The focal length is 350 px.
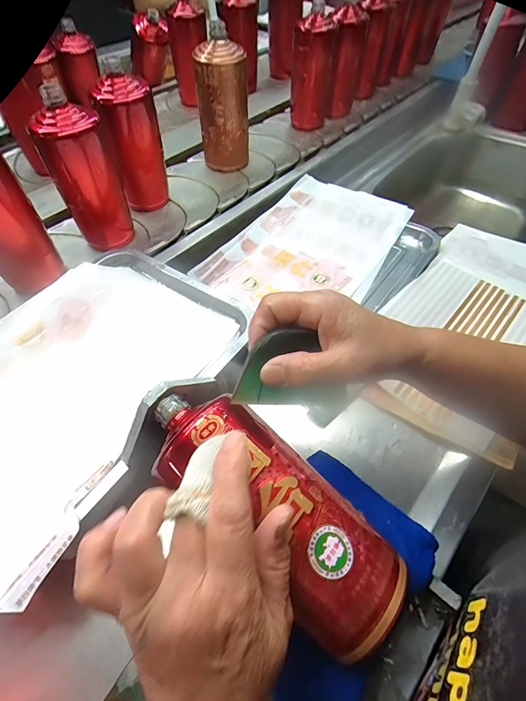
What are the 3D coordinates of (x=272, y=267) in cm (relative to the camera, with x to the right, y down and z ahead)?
(1.5, -12.7, 52.9)

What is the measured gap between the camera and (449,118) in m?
0.79

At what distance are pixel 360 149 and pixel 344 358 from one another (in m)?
0.73

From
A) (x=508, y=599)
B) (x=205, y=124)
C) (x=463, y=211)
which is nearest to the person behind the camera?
(x=508, y=599)

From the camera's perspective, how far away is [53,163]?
0.44 meters

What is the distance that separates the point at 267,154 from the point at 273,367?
638 mm

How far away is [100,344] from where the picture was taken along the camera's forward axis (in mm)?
416

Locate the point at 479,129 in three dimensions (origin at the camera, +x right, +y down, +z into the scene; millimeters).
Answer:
(503, -515, 804)

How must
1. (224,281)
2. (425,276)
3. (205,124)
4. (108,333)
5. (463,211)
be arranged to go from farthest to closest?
(463,211)
(205,124)
(224,281)
(425,276)
(108,333)

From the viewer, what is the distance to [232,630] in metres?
0.15

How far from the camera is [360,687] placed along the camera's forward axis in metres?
0.21

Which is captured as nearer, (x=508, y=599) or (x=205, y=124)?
(x=508, y=599)

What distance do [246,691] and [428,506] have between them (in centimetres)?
23.6

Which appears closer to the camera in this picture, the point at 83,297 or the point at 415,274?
the point at 83,297

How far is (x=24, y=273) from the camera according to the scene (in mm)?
461

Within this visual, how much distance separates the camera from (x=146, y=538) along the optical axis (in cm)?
15.7

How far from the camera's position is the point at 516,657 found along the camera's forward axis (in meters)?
0.15

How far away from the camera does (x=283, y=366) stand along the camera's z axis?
22.8 cm

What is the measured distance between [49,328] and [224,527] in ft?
1.18

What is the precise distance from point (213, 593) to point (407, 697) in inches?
7.70

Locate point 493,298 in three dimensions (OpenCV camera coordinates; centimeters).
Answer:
(30.5, -6.9, 45.7)

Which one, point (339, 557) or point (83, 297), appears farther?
point (83, 297)

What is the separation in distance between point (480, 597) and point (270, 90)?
1.28 m
